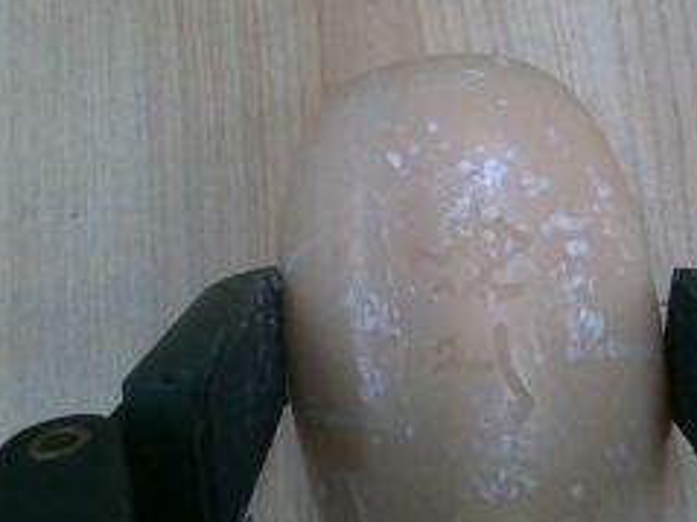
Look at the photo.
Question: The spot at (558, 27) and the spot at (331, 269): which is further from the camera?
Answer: The spot at (558, 27)

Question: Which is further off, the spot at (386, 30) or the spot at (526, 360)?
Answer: The spot at (386, 30)

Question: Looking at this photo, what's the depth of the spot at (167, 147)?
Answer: Roughly 12.7 cm

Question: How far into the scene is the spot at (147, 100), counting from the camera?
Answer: Roughly 12.9 cm

